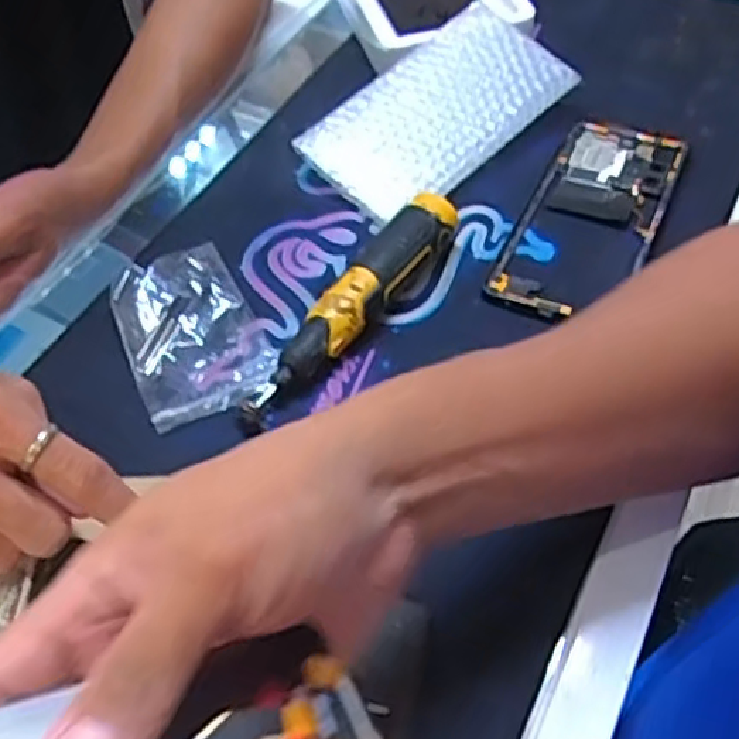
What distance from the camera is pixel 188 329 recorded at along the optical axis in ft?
1.519

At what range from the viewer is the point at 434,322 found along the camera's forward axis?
46.4cm

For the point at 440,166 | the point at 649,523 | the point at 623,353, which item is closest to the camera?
the point at 623,353

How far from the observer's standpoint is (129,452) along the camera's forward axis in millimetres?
419

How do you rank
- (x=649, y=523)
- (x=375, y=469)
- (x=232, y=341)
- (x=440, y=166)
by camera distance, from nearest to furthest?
(x=375, y=469)
(x=649, y=523)
(x=232, y=341)
(x=440, y=166)

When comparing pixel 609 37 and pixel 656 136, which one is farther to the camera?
pixel 609 37

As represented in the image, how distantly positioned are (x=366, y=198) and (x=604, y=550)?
0.793ft

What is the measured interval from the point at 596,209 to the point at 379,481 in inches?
11.51

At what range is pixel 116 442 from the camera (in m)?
0.425

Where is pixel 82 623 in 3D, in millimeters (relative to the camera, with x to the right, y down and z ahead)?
(-79, 70, 246)

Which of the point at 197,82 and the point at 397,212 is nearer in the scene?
the point at 397,212

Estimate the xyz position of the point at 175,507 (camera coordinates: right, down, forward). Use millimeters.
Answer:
(-55, 39, 252)

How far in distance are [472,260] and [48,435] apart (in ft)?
0.806

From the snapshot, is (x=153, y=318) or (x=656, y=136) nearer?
(x=153, y=318)

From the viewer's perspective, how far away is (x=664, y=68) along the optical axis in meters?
0.585

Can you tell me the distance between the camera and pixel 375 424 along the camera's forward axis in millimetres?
277

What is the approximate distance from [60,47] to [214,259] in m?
0.217

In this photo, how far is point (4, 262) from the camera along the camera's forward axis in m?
0.448

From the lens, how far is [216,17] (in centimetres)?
55.5

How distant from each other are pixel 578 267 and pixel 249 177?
0.690 feet

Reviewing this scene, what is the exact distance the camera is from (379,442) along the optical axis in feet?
0.901

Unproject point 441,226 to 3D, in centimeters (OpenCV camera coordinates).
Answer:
(3.9, -7.6, 47.0)

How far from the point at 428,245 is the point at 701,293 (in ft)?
0.561
